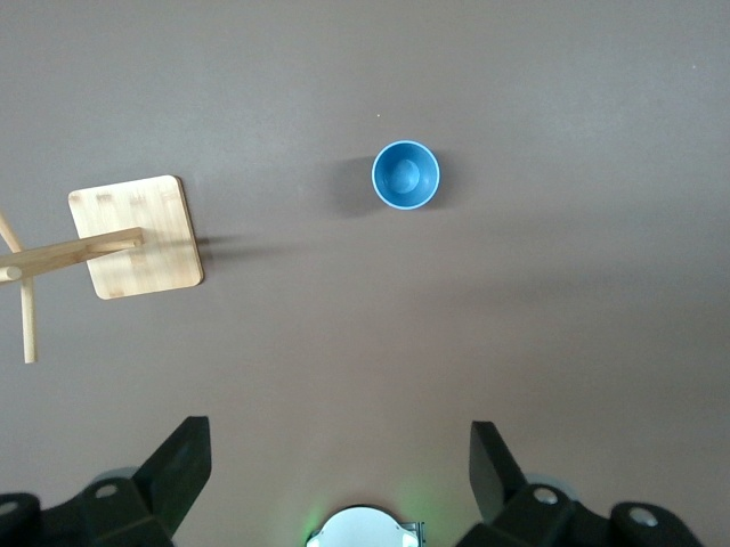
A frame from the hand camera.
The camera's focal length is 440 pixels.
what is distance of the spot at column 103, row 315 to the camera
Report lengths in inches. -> 26.3 in
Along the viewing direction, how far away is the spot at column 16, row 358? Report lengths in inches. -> 26.9 in
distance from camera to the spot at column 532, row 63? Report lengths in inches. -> 23.1 in
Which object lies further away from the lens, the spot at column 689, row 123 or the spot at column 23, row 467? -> the spot at column 23, row 467
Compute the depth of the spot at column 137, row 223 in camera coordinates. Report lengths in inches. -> 24.7 in
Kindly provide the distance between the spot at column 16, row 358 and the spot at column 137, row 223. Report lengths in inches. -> 12.0 in
